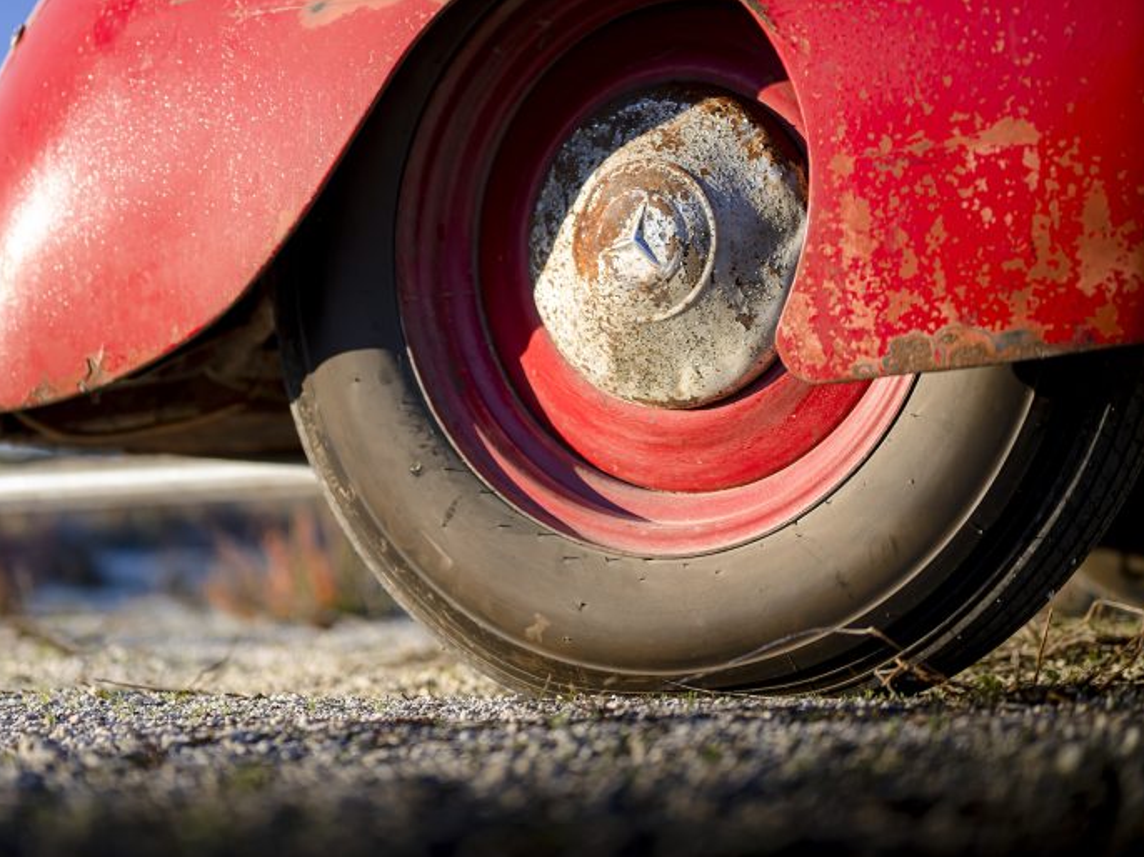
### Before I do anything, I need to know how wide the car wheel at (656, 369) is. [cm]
61.1

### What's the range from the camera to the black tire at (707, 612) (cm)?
128.5

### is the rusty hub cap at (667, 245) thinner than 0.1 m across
No.

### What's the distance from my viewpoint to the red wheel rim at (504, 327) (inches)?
57.9

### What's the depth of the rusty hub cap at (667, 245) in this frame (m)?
1.350

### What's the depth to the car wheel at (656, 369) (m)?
1.375

